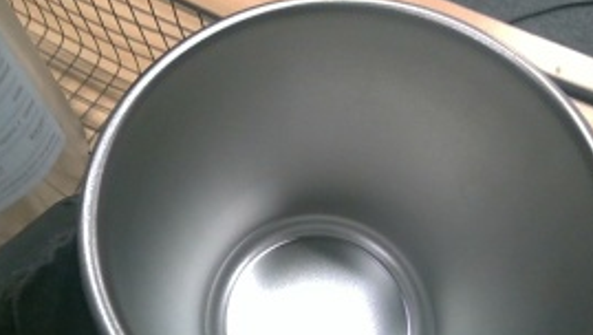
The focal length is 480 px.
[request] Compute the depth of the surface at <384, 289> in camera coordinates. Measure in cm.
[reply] 12.0
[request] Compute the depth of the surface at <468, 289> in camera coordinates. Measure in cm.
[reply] 9.7
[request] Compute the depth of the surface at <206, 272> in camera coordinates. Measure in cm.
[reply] 10.6
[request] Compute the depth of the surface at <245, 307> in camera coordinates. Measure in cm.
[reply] 11.6
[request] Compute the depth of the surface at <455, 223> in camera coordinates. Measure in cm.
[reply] 9.9
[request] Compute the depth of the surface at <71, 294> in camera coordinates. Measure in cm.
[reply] 7.0
